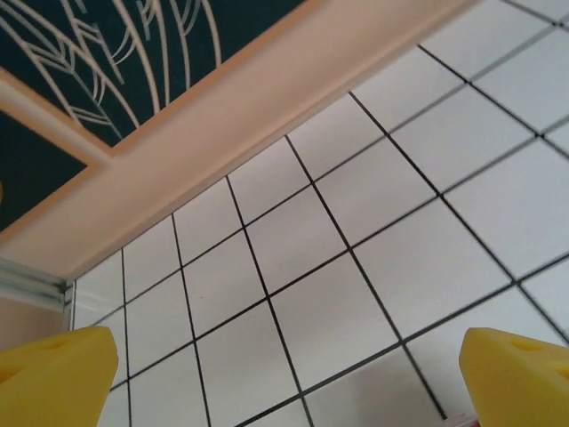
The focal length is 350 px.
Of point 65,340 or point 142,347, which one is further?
point 142,347

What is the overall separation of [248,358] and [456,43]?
0.421 meters

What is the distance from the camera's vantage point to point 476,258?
0.291m

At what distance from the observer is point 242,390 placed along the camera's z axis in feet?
1.095

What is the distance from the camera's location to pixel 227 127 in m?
0.476

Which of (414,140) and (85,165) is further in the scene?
(85,165)

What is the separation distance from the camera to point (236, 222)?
440mm

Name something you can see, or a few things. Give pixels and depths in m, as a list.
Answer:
- tiles (311, 311): 0.338 m

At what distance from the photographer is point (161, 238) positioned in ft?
1.626

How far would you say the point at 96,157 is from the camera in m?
0.452

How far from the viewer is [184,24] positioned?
1.226ft

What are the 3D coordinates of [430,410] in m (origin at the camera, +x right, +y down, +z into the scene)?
(0.109, 0.144, 0.258)

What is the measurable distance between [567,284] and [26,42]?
1.696 ft

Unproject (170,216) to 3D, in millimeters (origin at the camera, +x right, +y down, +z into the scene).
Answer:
(-163, 2, 510)

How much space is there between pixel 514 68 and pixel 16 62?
0.506 meters

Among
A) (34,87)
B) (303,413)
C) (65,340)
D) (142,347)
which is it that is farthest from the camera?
(142,347)

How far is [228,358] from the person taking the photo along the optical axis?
35.7 cm

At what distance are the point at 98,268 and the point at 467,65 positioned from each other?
1.857ft
